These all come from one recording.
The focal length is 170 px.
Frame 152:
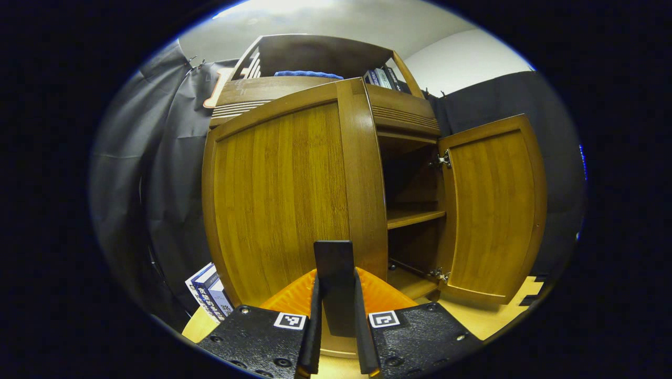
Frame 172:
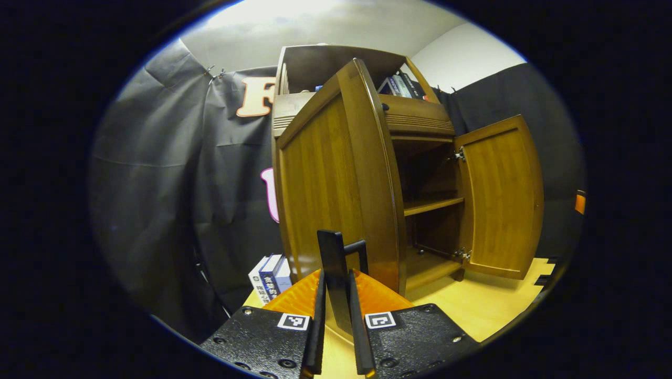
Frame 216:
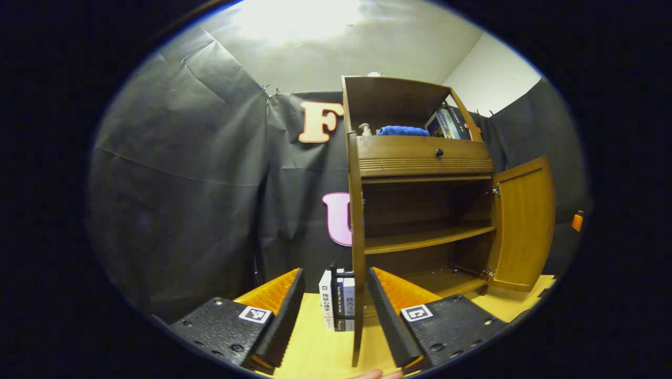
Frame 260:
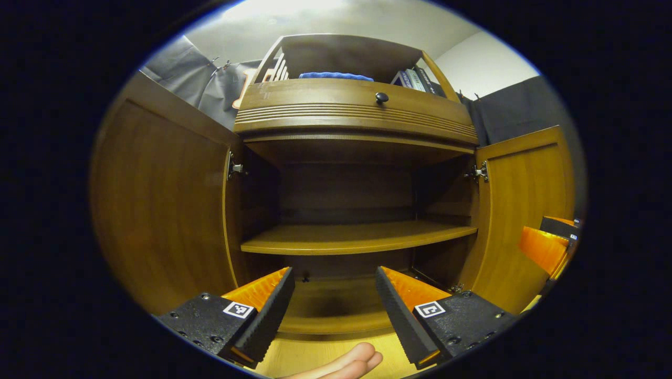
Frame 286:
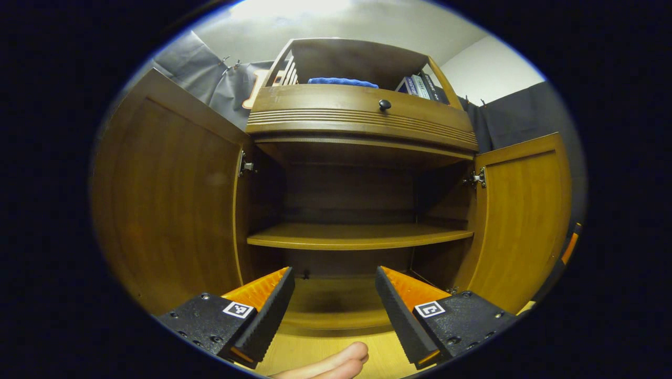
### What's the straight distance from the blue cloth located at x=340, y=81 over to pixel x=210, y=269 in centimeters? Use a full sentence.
The real-world distance between the blue cloth located at x=340, y=81 and pixel x=210, y=269 is approximately 50.9 cm.

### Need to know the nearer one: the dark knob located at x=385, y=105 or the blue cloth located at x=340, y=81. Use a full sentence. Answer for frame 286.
Comparing the dark knob located at x=385, y=105 with the blue cloth located at x=340, y=81, the nearer to the camera is the dark knob.

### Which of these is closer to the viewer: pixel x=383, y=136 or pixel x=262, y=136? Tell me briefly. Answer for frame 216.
Depth-wise, of pixel x=383, y=136 and pixel x=262, y=136, the nearer is pixel x=383, y=136.

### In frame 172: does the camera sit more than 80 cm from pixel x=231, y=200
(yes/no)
no

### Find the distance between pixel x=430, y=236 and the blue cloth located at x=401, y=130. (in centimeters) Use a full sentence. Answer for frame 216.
In the real scene, pixel x=430, y=236 and the blue cloth located at x=401, y=130 are separated by 44.6 cm, point to point.

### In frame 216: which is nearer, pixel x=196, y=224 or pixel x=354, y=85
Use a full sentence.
Of pixel x=196, y=224 and pixel x=354, y=85, the one in front from the camera's view is pixel x=196, y=224.

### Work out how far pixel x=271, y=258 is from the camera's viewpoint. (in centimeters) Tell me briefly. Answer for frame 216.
The image puts pixel x=271, y=258 at a depth of 65.3 cm.

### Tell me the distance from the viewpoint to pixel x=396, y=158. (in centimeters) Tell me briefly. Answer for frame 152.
Pixel x=396, y=158 has a depth from the camera of 57.7 cm.

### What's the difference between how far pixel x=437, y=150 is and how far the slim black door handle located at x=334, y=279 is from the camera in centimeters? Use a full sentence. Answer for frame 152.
The depth offset of pixel x=437, y=150 relative to the slim black door handle located at x=334, y=279 is 28.4 cm.

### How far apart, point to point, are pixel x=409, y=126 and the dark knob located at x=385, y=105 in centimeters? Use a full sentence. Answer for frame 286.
The segment joining pixel x=409, y=126 and the dark knob located at x=385, y=105 has a length of 7.4 cm.

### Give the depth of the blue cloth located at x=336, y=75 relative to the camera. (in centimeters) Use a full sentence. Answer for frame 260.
The distance from the camera to the blue cloth located at x=336, y=75 is 31.3 cm.

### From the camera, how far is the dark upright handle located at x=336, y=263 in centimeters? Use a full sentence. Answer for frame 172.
The scene depth at the dark upright handle located at x=336, y=263 is 11.5 cm.

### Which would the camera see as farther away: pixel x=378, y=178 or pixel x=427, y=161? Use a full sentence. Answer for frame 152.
Of the pair pixel x=378, y=178 and pixel x=427, y=161, the one farther out is pixel x=427, y=161.

